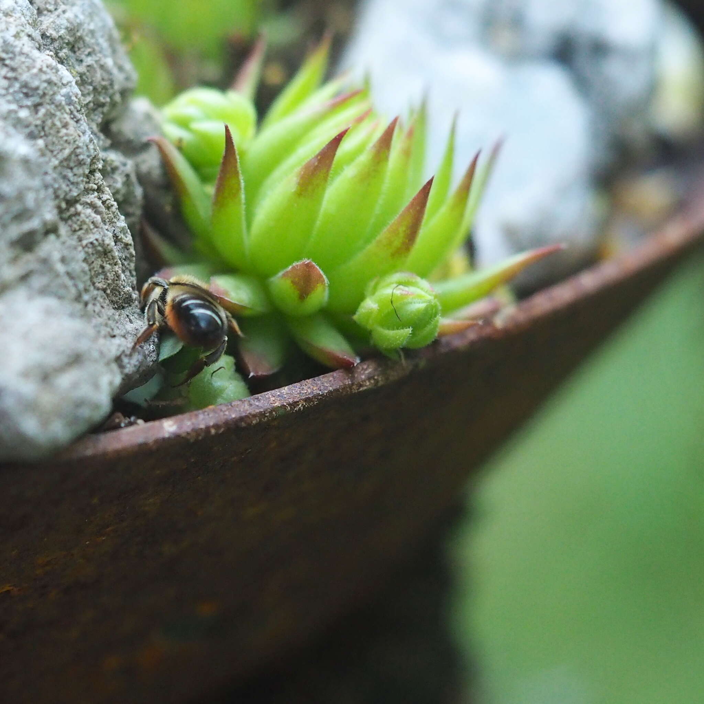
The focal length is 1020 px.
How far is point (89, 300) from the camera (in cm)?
10.1
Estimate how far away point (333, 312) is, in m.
0.13
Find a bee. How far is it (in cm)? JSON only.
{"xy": [188, 317], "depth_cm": 10.7}
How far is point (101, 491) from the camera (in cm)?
10.0
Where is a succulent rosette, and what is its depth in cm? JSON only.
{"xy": [321, 219], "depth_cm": 12.1}
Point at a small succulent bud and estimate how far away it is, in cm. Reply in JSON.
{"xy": [400, 312], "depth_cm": 11.6}
